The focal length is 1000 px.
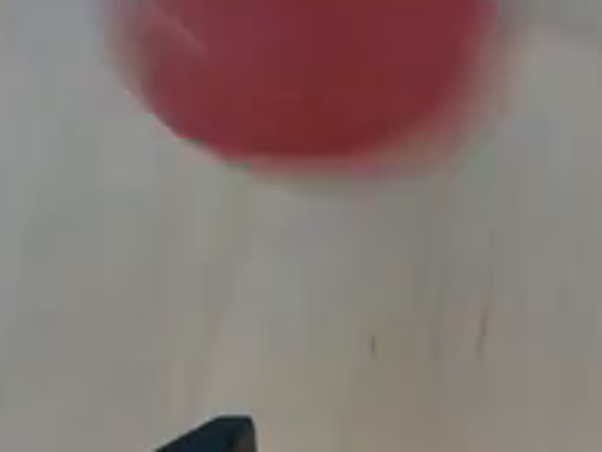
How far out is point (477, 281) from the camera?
0.228 metres

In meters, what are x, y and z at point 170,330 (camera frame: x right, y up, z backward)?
(-0.028, -0.024, -0.229)

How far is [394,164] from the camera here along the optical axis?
252mm

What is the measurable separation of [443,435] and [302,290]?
0.049 m

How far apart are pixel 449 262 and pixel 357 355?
0.106ft

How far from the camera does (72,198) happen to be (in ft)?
0.838

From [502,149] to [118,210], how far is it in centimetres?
9.6

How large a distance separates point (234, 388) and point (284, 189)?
5.6cm

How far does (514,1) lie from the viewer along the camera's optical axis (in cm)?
28.4

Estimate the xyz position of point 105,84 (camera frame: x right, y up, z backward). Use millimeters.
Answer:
(-50, 37, -278)

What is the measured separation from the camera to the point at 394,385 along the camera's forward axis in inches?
8.42

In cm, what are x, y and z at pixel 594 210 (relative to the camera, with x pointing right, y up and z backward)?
(7.2, 0.4, -23.7)

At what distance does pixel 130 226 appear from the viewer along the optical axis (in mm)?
249

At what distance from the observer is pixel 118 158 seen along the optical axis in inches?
10.33

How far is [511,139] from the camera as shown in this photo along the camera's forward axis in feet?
0.831

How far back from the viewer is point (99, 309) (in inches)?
9.23
